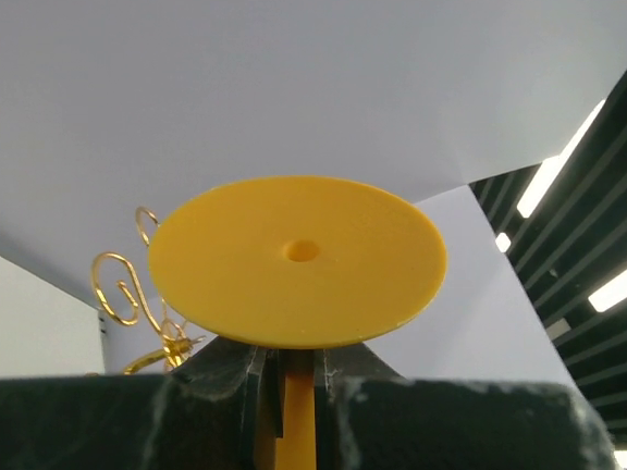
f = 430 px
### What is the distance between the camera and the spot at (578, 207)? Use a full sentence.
By my estimate, the spot at (578, 207) is 238.7 cm from the camera.

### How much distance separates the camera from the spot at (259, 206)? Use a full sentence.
From the viewpoint of this photo, the spot at (259, 206) is 12.2 cm away.

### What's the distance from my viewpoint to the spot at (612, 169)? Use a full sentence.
The spot at (612, 169) appears at a camera distance of 208.1 cm.

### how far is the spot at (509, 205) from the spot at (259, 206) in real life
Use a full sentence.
The spot at (259, 206) and the spot at (509, 205) are 319.2 cm apart.

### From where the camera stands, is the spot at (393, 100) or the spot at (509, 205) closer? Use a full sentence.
Comparing how far the spot at (393, 100) and the spot at (509, 205) are from the camera, the nearer is the spot at (393, 100).

